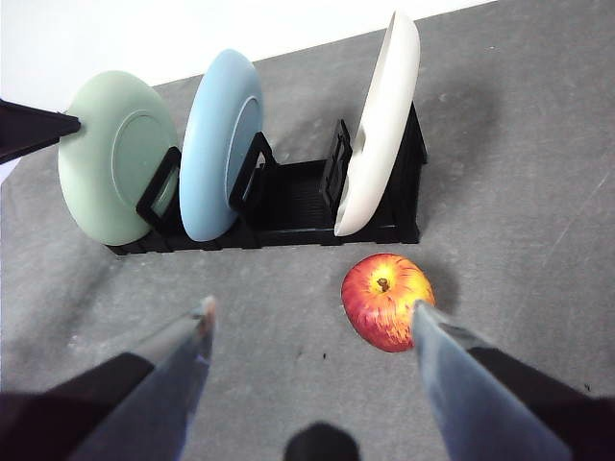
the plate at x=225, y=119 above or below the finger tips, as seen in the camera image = above
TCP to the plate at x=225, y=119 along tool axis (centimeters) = 26.6
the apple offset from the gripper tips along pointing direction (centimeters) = 17.5
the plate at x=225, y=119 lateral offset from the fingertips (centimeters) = 7.6 to the left
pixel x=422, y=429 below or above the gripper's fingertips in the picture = below
